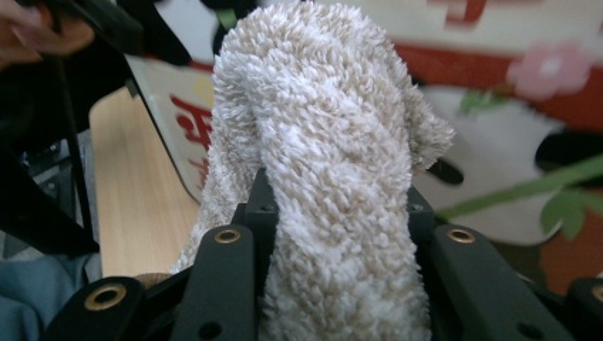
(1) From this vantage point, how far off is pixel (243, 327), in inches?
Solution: Depth: 1.9 inches.
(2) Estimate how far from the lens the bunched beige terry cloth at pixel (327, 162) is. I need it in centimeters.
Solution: The camera is 7.5 centimeters from the bunched beige terry cloth at pixel (327, 162).
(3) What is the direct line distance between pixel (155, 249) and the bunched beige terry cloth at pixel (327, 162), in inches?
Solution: Straight line: 11.0 inches.
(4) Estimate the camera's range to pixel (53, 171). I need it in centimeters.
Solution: It's roughly 136.7 centimeters from the lens.
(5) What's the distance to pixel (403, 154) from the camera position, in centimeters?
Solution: Pixel (403, 154) sits about 8.1 centimeters away.
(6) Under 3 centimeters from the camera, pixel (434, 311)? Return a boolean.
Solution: False
